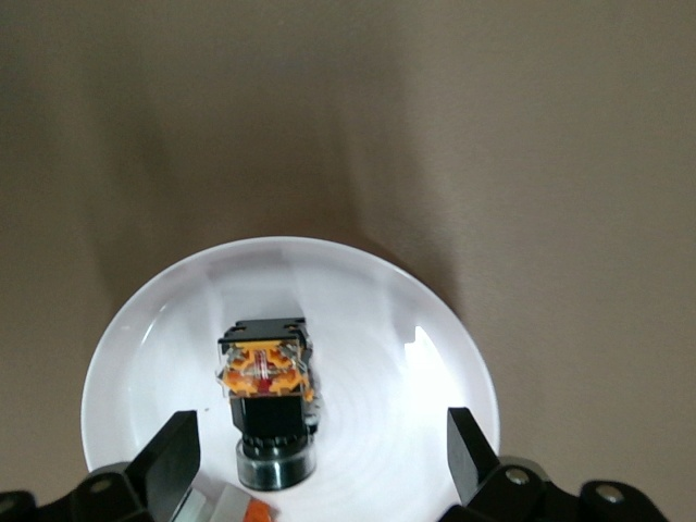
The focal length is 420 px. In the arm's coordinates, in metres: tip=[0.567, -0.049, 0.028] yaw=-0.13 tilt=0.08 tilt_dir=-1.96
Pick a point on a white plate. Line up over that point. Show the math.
White plate: pixel (397, 359)
Where the gripper would land: (328, 376)
Gap right in the image ~ 0.032 m
Gap up in the image ~ 0.009 m
Image right, in the arm's axes = (cos(yaw), sin(yaw)) = (cos(-0.13), sin(-0.13)) = (0.992, -0.130)
Image up, in the arm's axes = (-sin(yaw), cos(yaw)) = (0.130, 0.992)
Move = gap right * image right + gap up * image up = 0.032 * (0.992, -0.130) + 0.009 * (0.130, 0.992) = (0.033, 0.005) m
Goal = tip + move = (0.567, -0.049) + (0.033, 0.005) = (0.600, -0.044) m
Length of the move = sqrt(0.033**2 + 0.005**2) = 0.033 m
Lined up already (within 0.02 m)? 0.033 >= 0.02, so no
